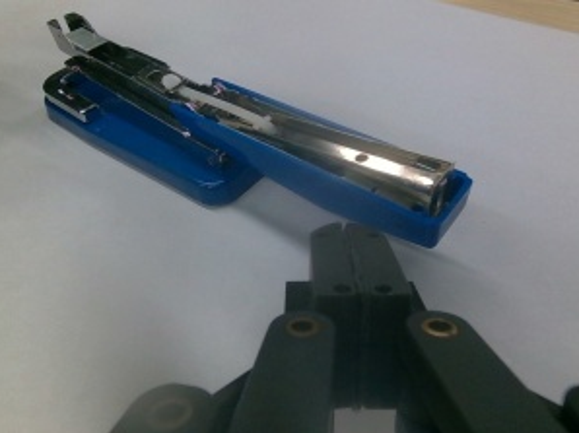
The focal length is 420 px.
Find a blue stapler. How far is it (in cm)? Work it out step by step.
Position in the image: (208, 136)
Edges: (221, 202), (263, 96)
Size in the image = √((263 − 221)² + (202 − 96)²) = 114 px
Actual size ≈ 4.5 cm
Distance = focal length × actual size ÷ size in the image = 420 × 4.5 ÷ 114 = 16.6 cm
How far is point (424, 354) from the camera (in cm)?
6.1
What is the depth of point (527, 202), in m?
0.163
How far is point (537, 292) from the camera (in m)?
0.138
